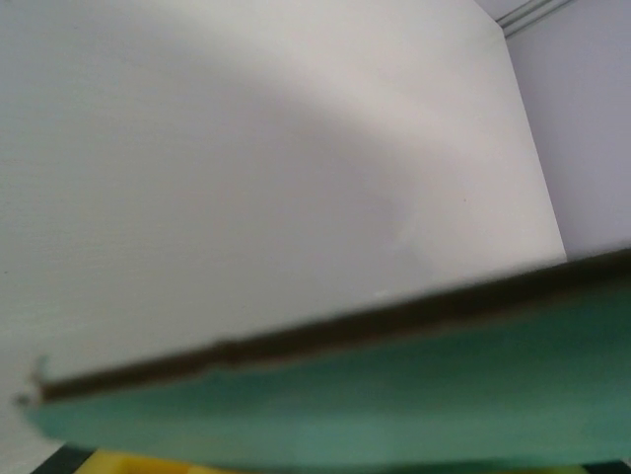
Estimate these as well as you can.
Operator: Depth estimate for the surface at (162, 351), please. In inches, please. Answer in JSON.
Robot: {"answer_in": 5.7}
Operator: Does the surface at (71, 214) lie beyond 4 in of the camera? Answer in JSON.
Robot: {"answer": true}
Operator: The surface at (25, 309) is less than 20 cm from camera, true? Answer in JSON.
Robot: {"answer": true}
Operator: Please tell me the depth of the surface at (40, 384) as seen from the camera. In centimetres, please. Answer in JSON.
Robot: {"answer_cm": 11.7}
